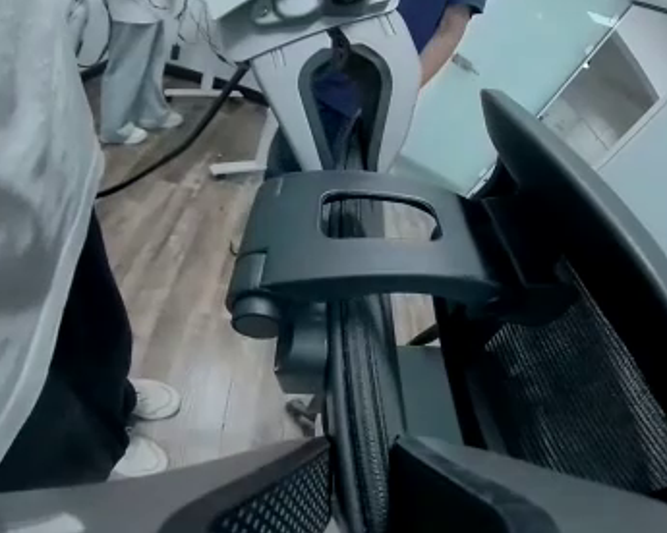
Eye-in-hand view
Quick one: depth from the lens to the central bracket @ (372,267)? approximately 4.4 inches
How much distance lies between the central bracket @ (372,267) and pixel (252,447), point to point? approximately 43.2 inches
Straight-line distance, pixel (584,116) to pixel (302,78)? approximately 143.0 inches
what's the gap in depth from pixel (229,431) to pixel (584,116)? approximately 51.6 inches
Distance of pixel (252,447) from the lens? approximately 36.9 inches
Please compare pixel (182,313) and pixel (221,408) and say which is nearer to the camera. pixel (221,408)
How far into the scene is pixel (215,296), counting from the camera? approximately 50.2 inches
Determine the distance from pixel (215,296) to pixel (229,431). approximately 23.0 inches
